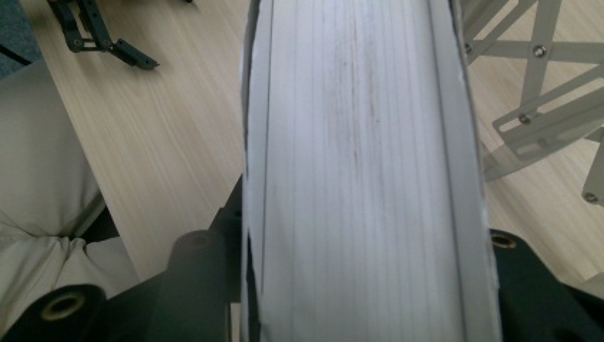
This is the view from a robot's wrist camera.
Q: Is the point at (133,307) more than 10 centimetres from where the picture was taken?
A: no
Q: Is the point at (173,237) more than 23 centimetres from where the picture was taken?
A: yes
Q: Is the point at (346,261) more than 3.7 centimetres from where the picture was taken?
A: yes
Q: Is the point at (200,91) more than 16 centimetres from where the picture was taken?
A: yes
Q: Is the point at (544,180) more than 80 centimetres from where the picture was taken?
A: no
